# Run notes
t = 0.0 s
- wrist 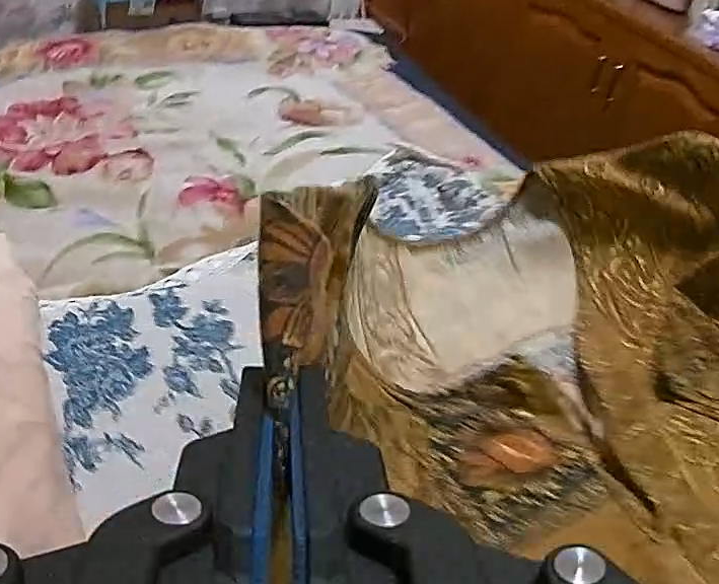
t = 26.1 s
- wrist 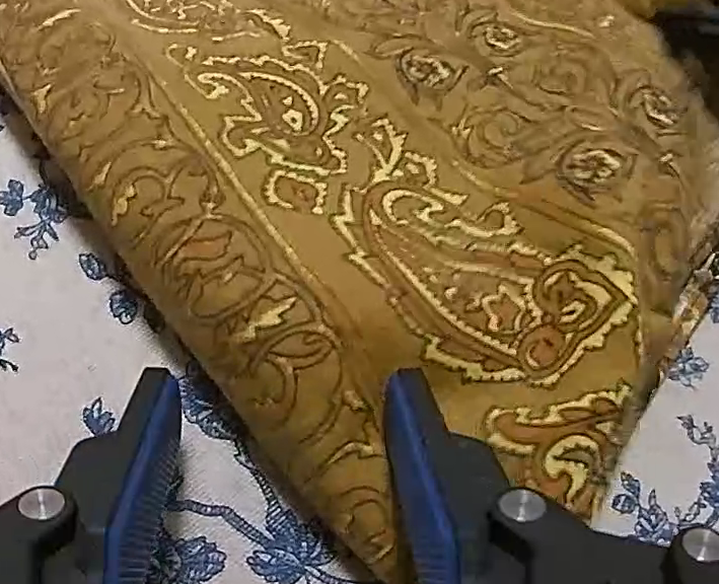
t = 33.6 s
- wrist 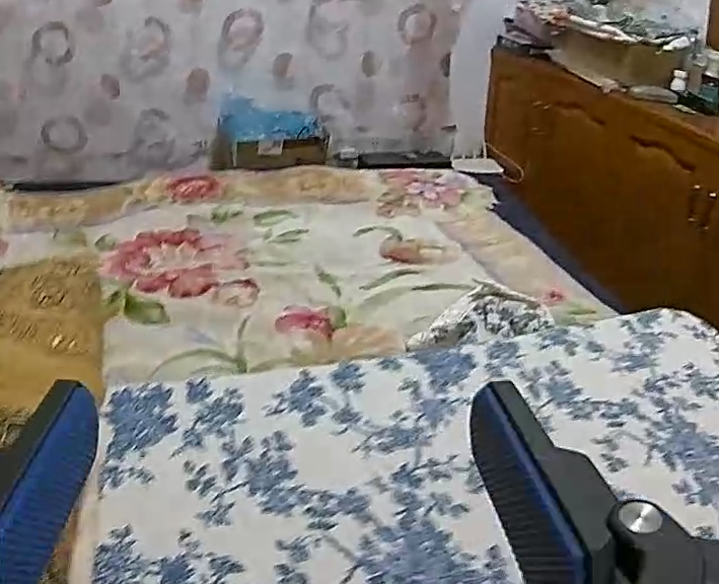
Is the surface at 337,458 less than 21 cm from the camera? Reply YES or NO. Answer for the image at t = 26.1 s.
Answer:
YES
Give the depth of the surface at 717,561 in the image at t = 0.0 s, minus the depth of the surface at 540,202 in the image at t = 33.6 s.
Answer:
-186.3 cm
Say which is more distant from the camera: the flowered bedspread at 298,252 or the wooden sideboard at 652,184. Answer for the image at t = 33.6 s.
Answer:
The wooden sideboard
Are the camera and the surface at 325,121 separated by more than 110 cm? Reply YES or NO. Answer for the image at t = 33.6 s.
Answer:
YES
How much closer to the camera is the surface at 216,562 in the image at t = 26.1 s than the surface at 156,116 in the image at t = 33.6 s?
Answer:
180.6 cm
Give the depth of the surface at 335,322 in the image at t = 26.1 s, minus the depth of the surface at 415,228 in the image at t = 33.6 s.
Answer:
-121.2 cm
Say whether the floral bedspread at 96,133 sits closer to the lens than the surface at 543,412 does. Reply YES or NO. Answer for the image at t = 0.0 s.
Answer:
NO
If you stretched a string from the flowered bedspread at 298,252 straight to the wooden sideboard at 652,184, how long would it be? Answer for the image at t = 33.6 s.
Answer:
About 102.6 cm
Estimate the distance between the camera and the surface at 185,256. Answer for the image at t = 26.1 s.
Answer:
About 13.1 cm
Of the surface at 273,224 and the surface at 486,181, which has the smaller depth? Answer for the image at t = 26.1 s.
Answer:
The surface at 273,224
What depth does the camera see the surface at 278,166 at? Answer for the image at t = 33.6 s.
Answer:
About 186.1 cm
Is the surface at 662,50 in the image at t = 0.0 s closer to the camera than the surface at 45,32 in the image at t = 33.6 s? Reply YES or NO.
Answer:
YES
